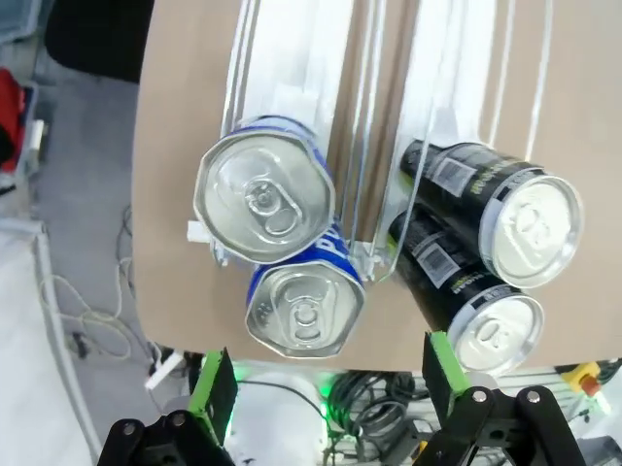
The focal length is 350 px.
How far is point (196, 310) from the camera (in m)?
0.307
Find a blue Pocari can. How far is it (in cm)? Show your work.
Pixel: (305, 300)
Opposite edges: (252, 336), (358, 275)
Span in the image = √((358 − 252)² + (336 − 275)²) = 122 px
Real span ≈ 5.3 cm
Depth = focal length × real span / span in the image = 350 × 5.3 / 122 = 15.2 cm
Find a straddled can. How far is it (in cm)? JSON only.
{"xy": [491, 320], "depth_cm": 15.3}
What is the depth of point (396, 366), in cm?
35.4
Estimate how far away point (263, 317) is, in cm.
14.7
